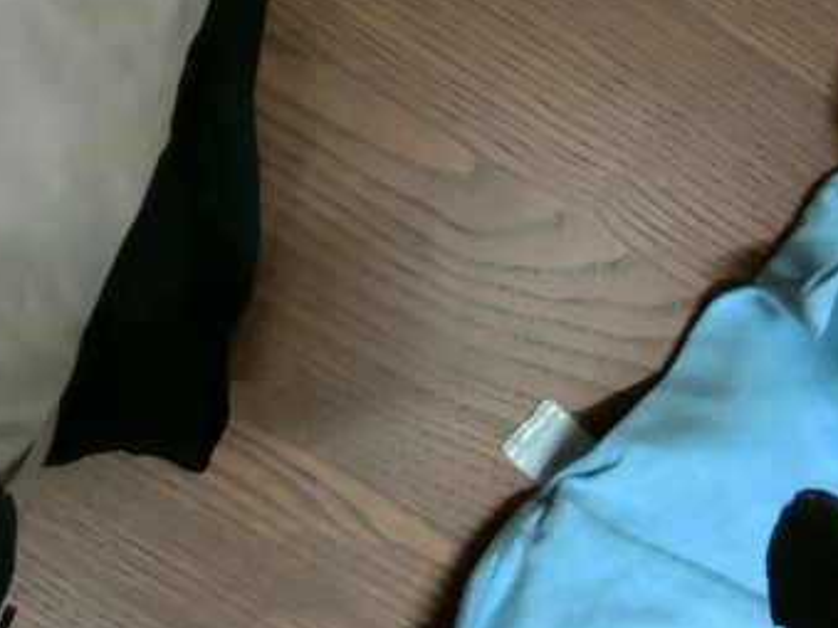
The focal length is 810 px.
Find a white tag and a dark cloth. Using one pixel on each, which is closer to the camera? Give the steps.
White tag: pixel (552, 441), depth ≈ 29.4 cm
Dark cloth: pixel (144, 406), depth ≈ 22.5 cm
Compare the depths: 22.5 < 29.4
Closer to the camera: dark cloth
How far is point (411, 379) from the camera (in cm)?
28.9
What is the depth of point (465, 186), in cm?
28.9
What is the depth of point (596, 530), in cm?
29.1
